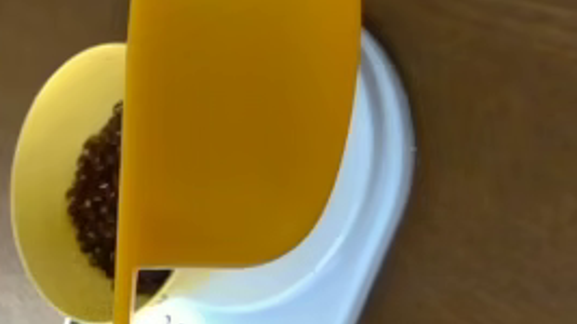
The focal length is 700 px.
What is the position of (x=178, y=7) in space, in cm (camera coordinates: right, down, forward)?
(-1.4, -2.0, 9.0)

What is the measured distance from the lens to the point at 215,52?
0.091m

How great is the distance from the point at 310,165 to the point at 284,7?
0.84 inches

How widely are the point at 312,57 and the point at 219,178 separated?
2.0 centimetres

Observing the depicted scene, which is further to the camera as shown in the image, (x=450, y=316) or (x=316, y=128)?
(x=450, y=316)

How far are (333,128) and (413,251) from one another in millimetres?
215

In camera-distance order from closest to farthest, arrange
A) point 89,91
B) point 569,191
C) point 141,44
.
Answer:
point 141,44, point 569,191, point 89,91

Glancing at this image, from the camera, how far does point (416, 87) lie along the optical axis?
12.34 inches

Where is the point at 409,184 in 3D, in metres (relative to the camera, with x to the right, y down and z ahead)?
(0.047, 0.009, 0.300)

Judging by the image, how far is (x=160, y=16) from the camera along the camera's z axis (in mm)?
89

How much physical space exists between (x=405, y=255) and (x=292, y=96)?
22.3 centimetres

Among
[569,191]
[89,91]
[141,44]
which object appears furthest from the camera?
[89,91]

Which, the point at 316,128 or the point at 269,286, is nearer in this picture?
the point at 316,128

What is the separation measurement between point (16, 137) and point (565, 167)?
32.8 centimetres

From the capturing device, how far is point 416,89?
313 mm

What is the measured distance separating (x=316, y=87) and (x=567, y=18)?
8.60 inches

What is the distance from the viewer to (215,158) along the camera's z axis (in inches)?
3.63

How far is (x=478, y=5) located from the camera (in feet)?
0.999

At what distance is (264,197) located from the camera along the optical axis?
96 millimetres

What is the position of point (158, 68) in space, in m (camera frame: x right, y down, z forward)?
(-0.017, -0.012, 0.089)

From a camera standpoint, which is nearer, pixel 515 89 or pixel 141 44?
pixel 141 44

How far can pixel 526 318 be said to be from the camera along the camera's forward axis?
28.3cm

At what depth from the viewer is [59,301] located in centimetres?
29.9
